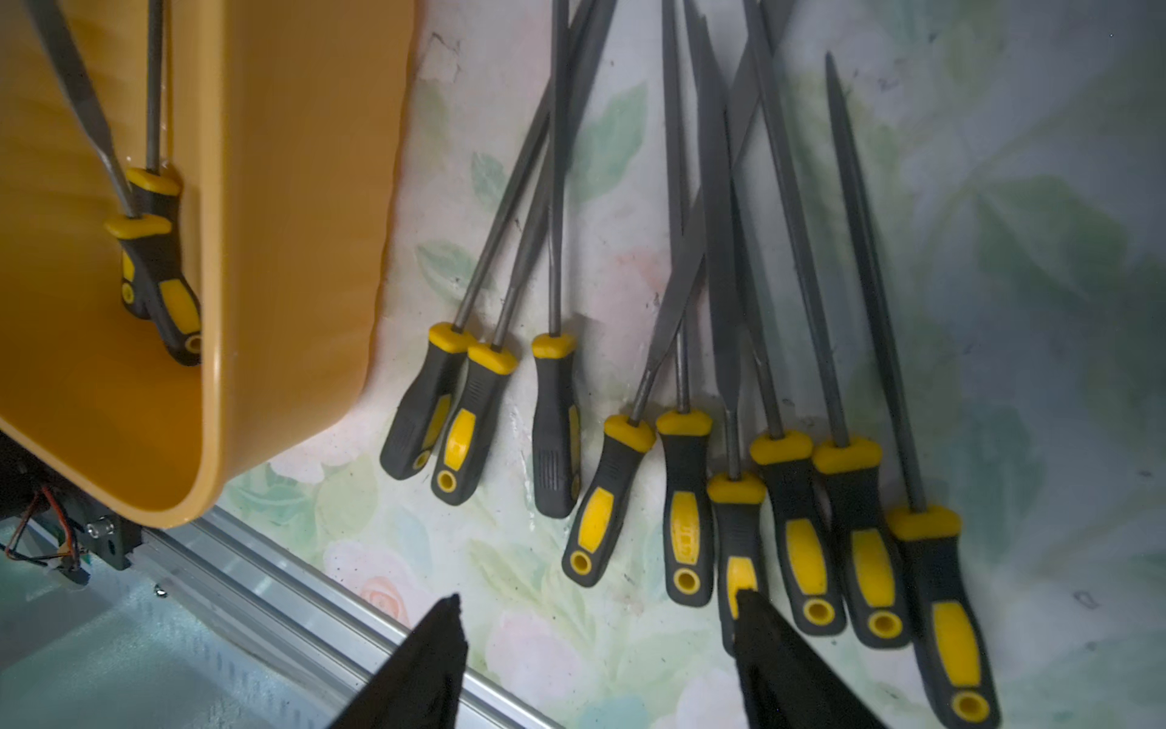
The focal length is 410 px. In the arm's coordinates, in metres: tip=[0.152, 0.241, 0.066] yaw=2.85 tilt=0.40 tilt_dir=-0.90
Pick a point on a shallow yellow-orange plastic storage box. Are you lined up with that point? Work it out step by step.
Shallow yellow-orange plastic storage box: at (285, 77)
Spot straight below the gripper: (634, 498)
Gap right in the picture ≈ -0.075 m
Gap up in the picture ≈ 0.112 m
Picture right, in the arm's axes = (cos(yaw), sin(yaw)) = (cos(2.85), sin(2.85)) = (-0.958, 0.287)
Picture up, in the arm's axes = (-sin(yaw), cos(yaw)) = (-0.287, -0.958)
Move = gap right * picture right + gap up * picture up = -0.075 * (-0.958, 0.287) + 0.112 * (-0.287, -0.958) = (0.040, -0.129) m
Target = tip + move = (0.152, 0.241) + (0.040, -0.129) = (0.192, 0.112) m
Distance to move = sqrt(0.040^2 + (-0.129)^2) = 0.135 m
Lined up (within 0.02 m)? 0.135 >= 0.02, so no
